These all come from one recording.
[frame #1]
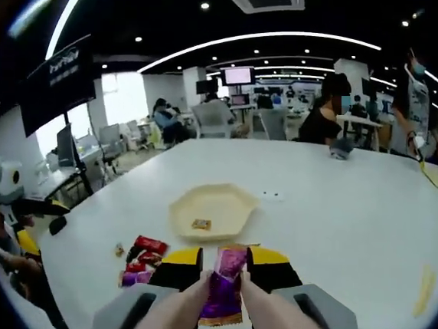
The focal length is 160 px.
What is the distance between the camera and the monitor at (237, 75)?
100.3 inches
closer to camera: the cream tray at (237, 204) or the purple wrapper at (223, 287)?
The purple wrapper
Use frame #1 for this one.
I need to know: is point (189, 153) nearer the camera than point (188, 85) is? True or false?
True
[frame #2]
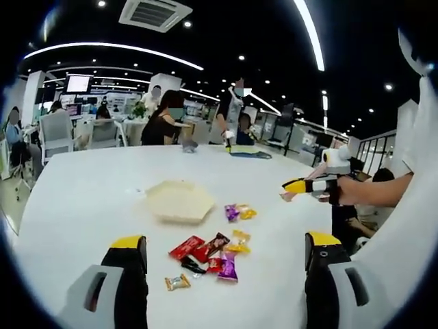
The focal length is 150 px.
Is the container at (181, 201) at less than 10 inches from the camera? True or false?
False
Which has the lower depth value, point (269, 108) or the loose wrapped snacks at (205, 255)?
The loose wrapped snacks at (205, 255)
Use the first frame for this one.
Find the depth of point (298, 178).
20.1 inches
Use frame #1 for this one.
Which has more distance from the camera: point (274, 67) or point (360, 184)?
Point (274, 67)
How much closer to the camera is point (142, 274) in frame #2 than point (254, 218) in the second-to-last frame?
12.2 inches
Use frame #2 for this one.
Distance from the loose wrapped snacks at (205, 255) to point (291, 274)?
8.0 inches
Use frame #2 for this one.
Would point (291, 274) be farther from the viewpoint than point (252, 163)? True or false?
False
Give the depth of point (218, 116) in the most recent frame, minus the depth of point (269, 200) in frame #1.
41.1 inches
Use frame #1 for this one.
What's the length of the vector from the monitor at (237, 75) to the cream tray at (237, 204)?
107.2 inches
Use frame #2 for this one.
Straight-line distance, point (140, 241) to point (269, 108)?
250.2 inches
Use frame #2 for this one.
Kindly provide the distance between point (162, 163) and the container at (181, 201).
14.0 inches
